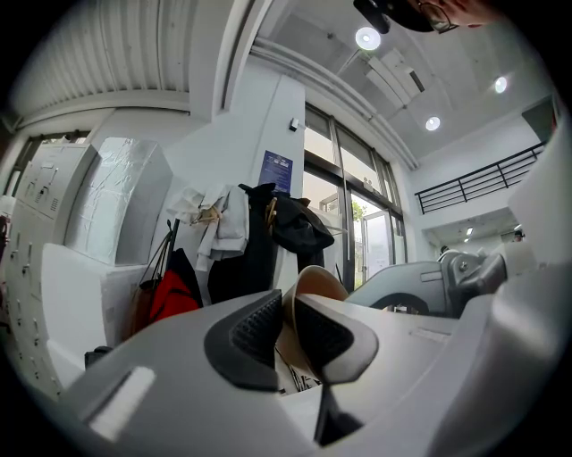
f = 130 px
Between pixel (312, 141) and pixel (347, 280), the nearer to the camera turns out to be pixel (347, 280).
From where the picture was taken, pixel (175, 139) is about 0.89 m away.
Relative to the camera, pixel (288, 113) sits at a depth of 1.58 m.
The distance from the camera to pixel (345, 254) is 1.82 m.
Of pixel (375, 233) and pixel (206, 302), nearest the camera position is pixel (206, 302).
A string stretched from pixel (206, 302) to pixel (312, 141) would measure 2.83 m.
